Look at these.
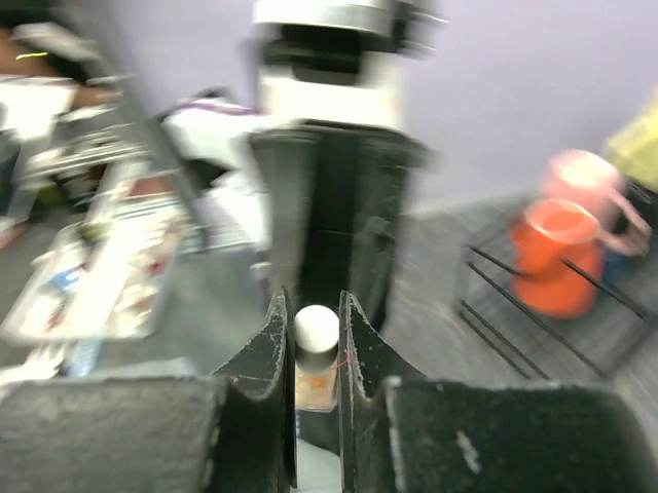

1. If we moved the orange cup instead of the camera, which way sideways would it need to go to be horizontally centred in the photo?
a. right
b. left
b. left
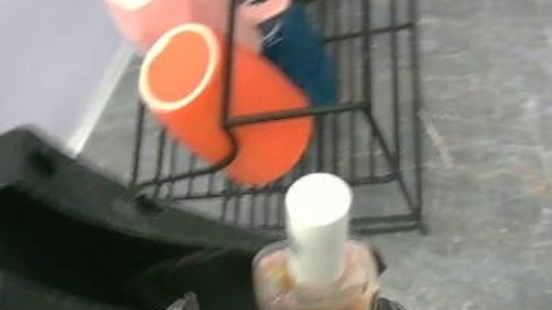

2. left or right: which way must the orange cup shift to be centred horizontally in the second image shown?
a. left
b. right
b. right
